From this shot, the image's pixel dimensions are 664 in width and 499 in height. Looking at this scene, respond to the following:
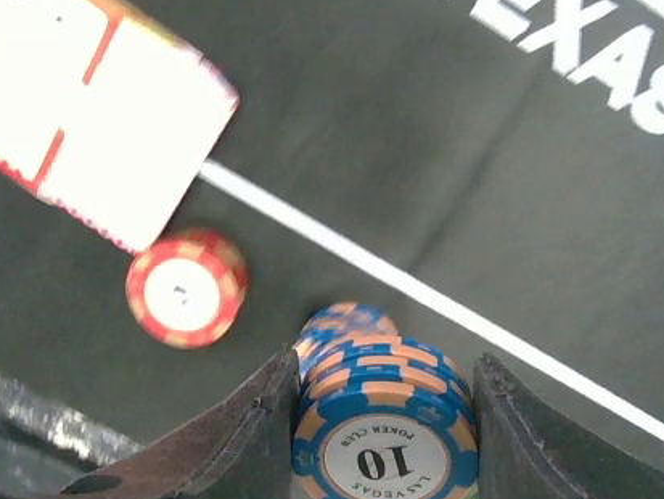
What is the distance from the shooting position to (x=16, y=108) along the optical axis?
0.22m

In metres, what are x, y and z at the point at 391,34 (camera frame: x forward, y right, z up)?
(0.212, 0.020, 0.071)

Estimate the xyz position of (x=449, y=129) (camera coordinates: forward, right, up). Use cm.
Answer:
(21.9, 4.1, 4.1)

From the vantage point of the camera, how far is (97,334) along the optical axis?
269 mm

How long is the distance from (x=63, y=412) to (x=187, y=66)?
0.572ft

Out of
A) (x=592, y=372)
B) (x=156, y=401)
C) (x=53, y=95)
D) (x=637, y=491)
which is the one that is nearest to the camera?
(x=637, y=491)

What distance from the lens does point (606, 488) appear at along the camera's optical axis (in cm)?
6.8

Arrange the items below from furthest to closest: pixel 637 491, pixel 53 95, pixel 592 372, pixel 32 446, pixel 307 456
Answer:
pixel 32 446
pixel 592 372
pixel 53 95
pixel 307 456
pixel 637 491

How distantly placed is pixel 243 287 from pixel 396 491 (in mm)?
123

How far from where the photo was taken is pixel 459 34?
20.8cm

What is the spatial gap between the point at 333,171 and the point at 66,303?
4.91 inches

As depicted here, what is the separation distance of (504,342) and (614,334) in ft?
0.14

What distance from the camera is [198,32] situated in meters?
0.22

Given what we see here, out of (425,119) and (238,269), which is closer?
(425,119)

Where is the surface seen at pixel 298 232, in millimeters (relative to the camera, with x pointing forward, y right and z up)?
(240, -12, 6)

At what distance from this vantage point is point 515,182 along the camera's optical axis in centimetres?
22.1

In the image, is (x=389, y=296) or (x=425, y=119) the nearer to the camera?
(x=425, y=119)

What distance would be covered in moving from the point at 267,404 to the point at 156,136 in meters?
0.13

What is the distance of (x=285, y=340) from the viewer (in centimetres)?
25.6

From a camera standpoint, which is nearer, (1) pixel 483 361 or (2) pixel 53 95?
(1) pixel 483 361

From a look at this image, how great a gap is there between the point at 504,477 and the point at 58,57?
0.610ft

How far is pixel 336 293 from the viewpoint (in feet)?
0.81

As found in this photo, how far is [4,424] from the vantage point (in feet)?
1.00
